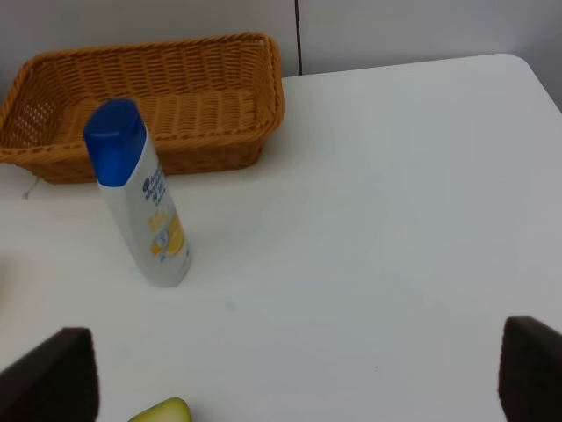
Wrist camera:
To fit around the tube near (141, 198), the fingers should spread 2 inches.
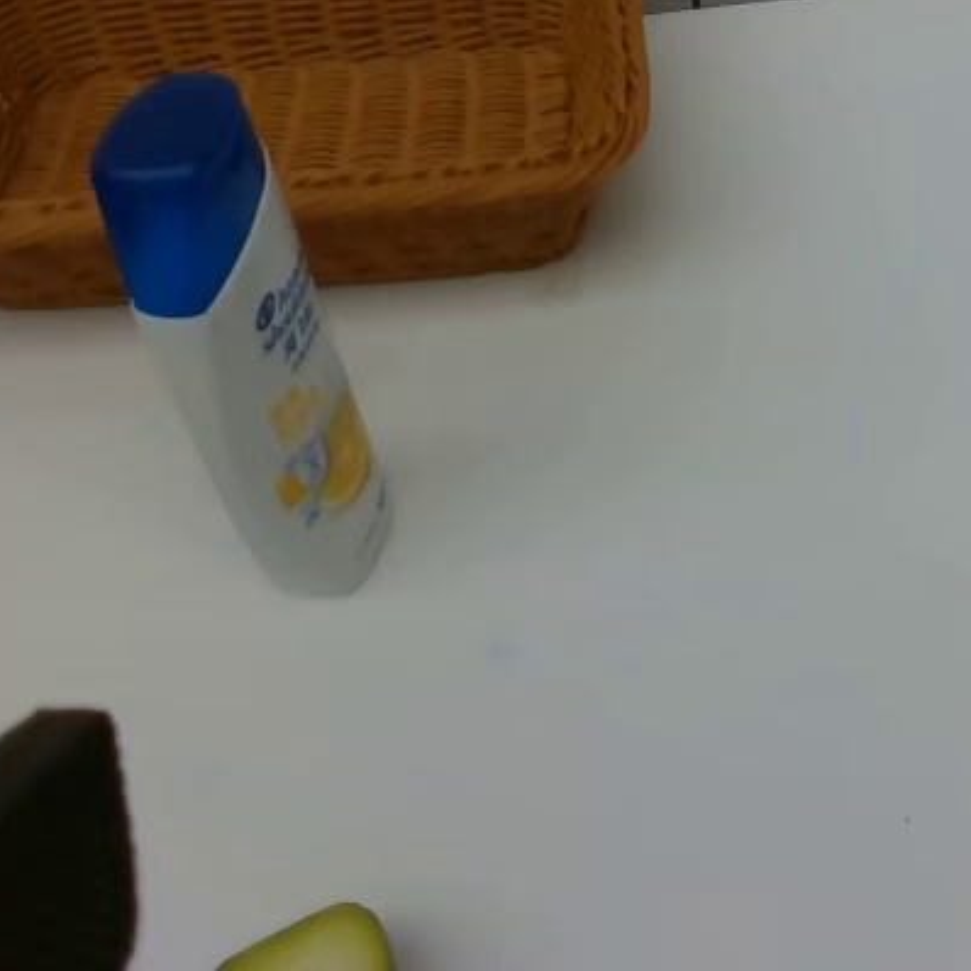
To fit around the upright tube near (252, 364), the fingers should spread 2 inches.
